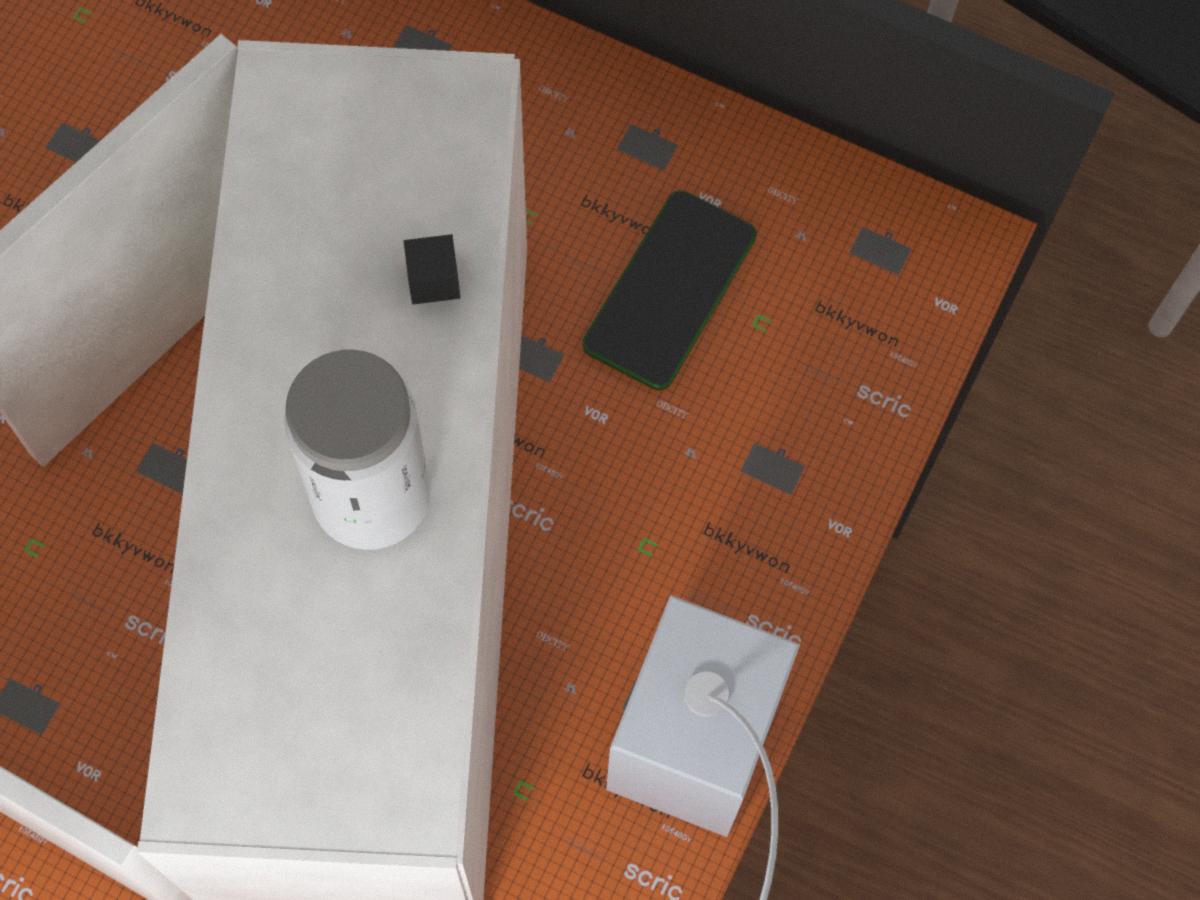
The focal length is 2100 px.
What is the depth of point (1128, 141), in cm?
258.8
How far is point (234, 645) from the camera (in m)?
1.207
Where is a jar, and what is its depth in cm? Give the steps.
Position in the image: (358, 448)
Endpoints: (299, 470), (419, 427)
Apparent size = √((419 - 299)² + (470 - 427)²) = 127 px
Real size ≈ 6.7 cm
Depth = focal length · real size / apparent size = 2100 · 6.7 / 127 = 110.8 cm
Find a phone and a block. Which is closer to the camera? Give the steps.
Phone: pixel (669, 290), depth ≈ 158.6 cm
Block: pixel (432, 269), depth ≈ 125.7 cm
Depths: 125.7 < 158.6
Answer: block
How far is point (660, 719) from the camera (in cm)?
133.6
